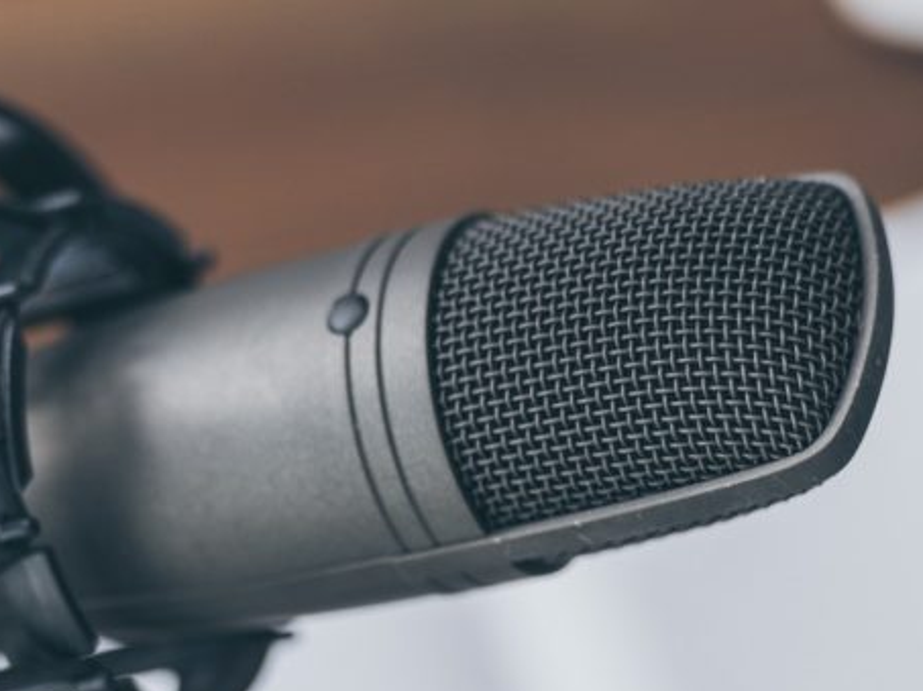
Give me the depth of the microphone mesh grille.
Options: 43.5 cm | 28.7 cm
Answer: 43.5 cm
For this image, is the condenser microphone less than 19 cm away from the camera?
Options: Yes | No
Answer: No
Depth reading at the spot at (479, 439)?
Options: 23.7 cm | 44.8 cm
Answer: 44.8 cm
Find the distance between the condenser microphone at (447, 402) and the microphone mesh grille at (644, 343).
Options: 3.2 cm | 1.7 cm | 0.9 cm | 6.2 cm
Answer: 3.2 cm
